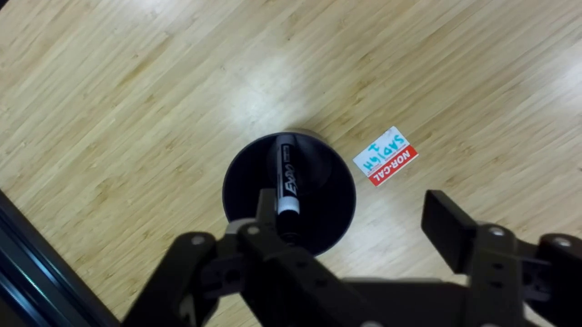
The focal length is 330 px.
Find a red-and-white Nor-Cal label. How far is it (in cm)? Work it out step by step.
Location: (391, 152)
Opposite edges: (365, 174), (406, 139)
Size in pixels = √((406 - 365)² + (174 - 139)²) = 54 px
Actual size ≈ 5.1 cm
Distance from the camera = focal length · actual size / size in pixels = 330 · 5.1 / 54 = 31.2 cm
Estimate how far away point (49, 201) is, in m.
0.36
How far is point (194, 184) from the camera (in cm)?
34.7
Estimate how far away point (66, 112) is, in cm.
34.0
